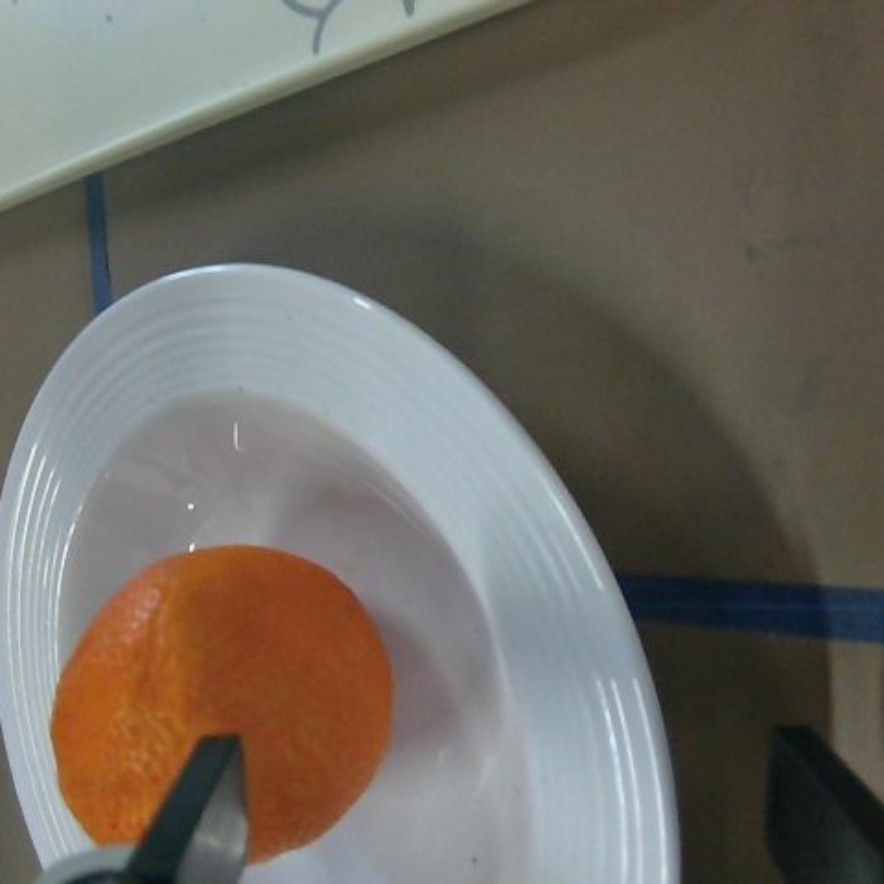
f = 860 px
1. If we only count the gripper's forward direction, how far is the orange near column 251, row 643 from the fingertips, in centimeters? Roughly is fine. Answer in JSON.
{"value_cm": 2}
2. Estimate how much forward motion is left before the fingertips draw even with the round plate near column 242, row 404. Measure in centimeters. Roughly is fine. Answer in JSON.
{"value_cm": 6}
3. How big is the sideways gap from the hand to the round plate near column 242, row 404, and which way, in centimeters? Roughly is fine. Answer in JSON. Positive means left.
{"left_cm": 6}
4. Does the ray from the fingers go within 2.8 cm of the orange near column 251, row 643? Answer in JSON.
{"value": false}
